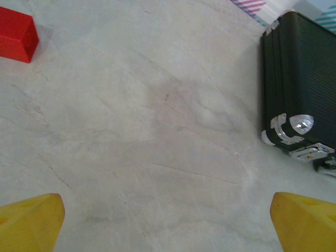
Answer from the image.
**The red block at (15, 34) — how far ahead of the fingertips along the approach axis, in centimeters? Leave out the unit.**
13.1

**What offset, measured in the gripper's frame, separates the fingertips from the black case at (301, 84), in centimeters? Leave out the unit. Count left and up and forward as positive.**
(-15.4, +1.4, +16.0)

**Give me the side offset to the red block at (15, 34), measured from the fingertips. In centimeters, please. Leave out the unit. Positive means left.**
+13.3

